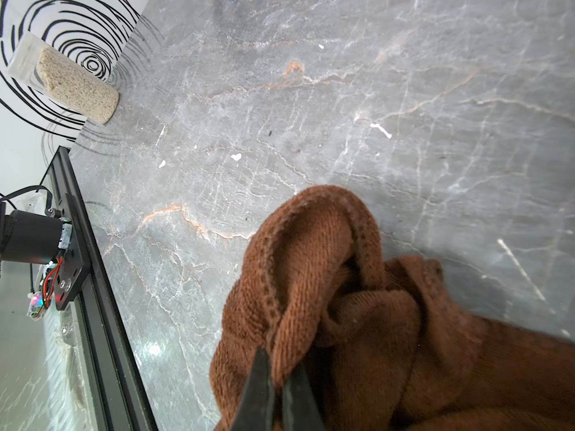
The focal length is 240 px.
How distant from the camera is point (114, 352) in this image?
225mm

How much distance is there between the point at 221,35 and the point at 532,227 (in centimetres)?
31.9

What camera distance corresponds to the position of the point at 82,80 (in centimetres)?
35.9

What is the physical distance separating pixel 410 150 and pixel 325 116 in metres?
0.06

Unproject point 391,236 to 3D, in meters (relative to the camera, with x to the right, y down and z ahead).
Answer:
(0.054, 0.010, 0.129)

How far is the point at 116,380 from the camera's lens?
21.1 cm

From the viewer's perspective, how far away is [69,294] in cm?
28.6

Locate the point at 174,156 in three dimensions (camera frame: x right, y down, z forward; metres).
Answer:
(-0.125, -0.060, 0.261)

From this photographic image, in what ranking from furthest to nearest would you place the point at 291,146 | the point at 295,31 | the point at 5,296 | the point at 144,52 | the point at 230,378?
1. the point at 5,296
2. the point at 144,52
3. the point at 295,31
4. the point at 291,146
5. the point at 230,378

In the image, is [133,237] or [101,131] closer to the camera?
[133,237]

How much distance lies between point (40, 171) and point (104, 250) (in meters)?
0.43

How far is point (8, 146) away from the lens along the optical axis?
47.3cm

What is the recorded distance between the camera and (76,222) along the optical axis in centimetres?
34.6

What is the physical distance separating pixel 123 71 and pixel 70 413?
0.49 m

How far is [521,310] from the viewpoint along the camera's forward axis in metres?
0.10

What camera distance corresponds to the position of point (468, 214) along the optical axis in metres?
0.12

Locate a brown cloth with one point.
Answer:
(311,279)

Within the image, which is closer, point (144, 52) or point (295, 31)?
point (295, 31)
